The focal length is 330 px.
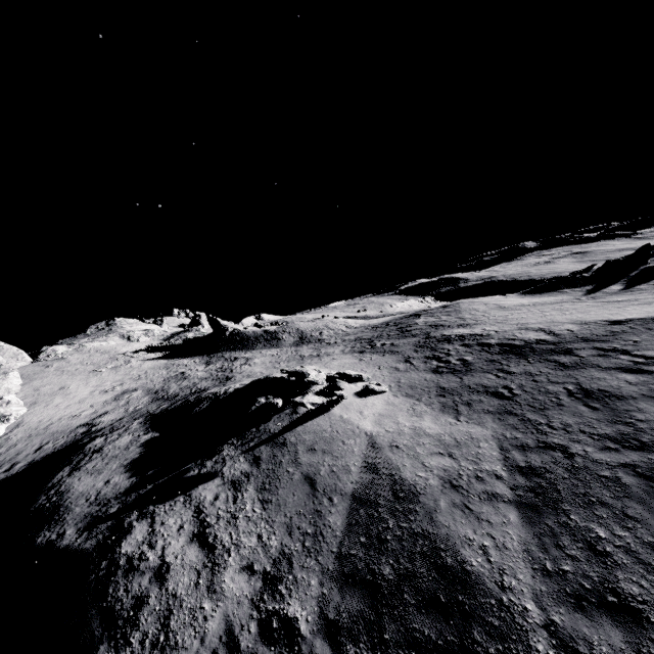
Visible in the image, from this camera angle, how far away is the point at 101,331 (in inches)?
2355

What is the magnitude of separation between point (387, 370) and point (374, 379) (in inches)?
53.9

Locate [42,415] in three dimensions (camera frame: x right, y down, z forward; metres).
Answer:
(-23.36, 7.26, 26.84)

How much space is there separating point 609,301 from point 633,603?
24420mm

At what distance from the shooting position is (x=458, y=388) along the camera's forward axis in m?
13.7

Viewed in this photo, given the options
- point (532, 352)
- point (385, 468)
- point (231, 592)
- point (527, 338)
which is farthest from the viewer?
point (527, 338)

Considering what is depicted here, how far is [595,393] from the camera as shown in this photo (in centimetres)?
1063

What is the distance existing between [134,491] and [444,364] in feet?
47.0

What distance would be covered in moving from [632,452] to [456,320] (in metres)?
19.9

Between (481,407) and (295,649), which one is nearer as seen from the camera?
(295,649)

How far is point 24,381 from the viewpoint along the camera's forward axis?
37.1 meters

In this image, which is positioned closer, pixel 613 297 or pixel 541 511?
pixel 541 511

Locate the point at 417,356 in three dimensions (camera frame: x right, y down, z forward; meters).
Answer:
(5.41, 1.74, 19.56)

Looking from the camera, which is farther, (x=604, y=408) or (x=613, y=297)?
(x=613, y=297)

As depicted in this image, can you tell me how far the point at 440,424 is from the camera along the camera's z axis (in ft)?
36.9

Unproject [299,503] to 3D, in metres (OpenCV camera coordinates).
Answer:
(-0.76, 4.97, 9.22)

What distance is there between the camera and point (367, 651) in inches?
223

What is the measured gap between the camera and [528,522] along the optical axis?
7.01 m

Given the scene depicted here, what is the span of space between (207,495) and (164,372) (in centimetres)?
3185

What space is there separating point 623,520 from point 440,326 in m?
20.3

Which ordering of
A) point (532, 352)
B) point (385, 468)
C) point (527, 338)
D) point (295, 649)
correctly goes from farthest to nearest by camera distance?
point (527, 338), point (532, 352), point (385, 468), point (295, 649)

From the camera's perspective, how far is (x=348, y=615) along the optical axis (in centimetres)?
630

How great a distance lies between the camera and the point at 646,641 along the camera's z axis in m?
4.68
